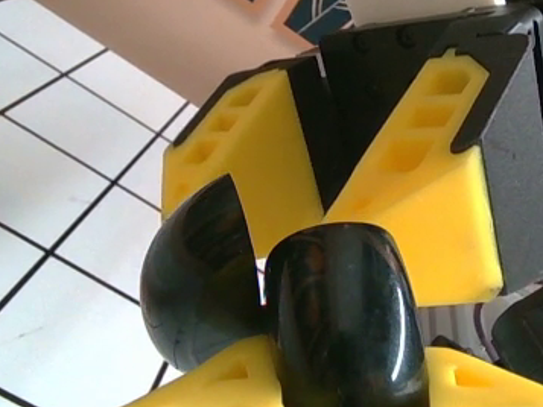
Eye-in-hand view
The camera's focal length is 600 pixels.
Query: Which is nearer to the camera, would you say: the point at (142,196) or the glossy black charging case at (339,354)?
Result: the glossy black charging case at (339,354)
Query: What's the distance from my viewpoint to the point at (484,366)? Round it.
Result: 8 cm
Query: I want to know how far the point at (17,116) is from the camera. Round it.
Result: 50 cm
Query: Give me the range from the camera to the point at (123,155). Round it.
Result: 53 cm
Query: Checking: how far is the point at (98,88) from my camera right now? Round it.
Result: 59 cm
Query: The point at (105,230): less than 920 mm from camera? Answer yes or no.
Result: yes
